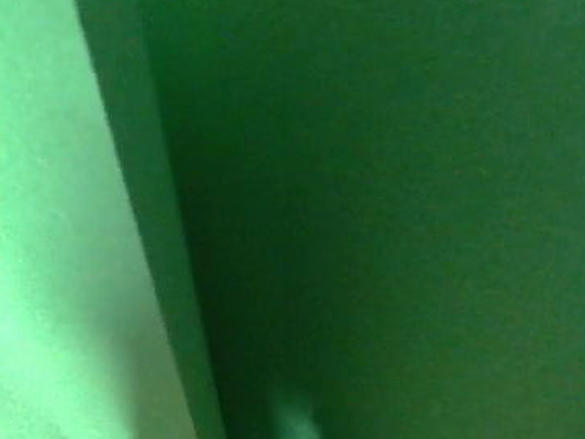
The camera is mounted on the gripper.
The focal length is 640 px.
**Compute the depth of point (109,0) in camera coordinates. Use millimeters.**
55 millimeters

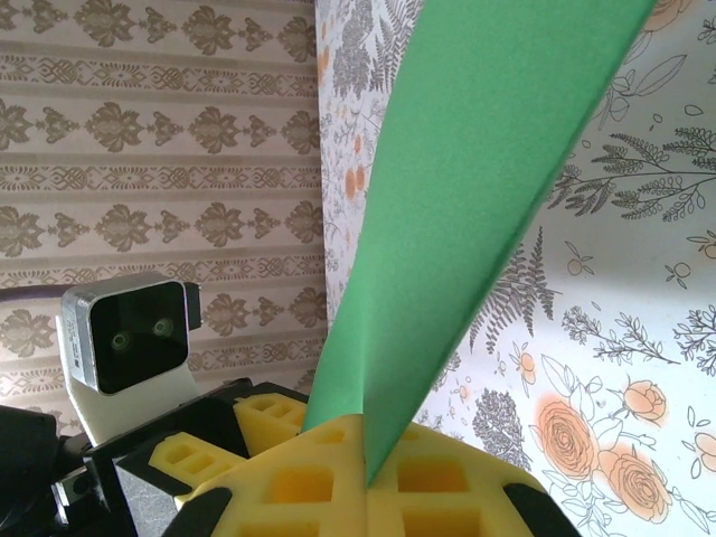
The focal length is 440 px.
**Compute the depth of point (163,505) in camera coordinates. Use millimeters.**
135 millimeters

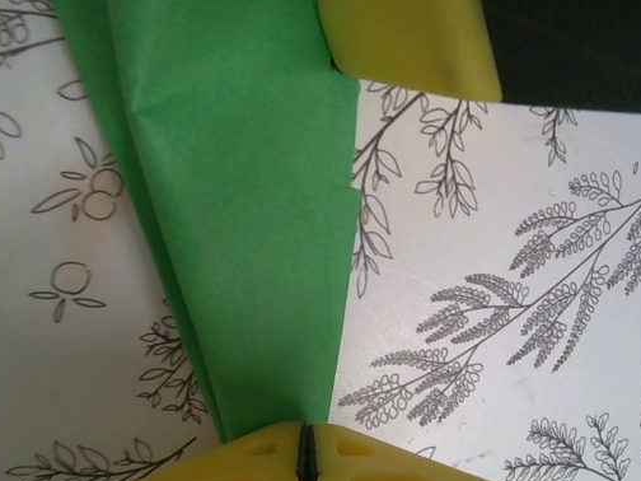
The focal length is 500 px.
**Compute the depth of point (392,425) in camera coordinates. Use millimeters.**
103 millimeters

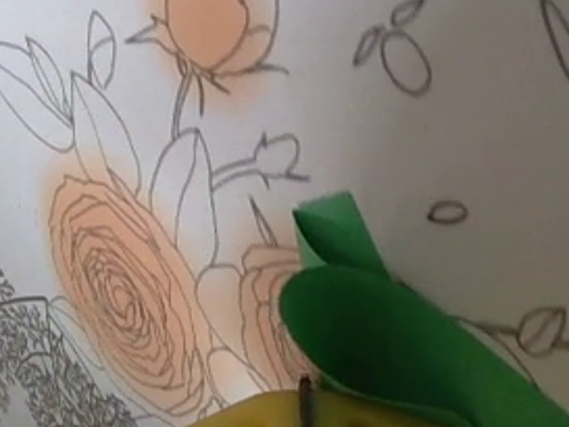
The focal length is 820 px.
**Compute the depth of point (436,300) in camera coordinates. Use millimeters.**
76 millimeters

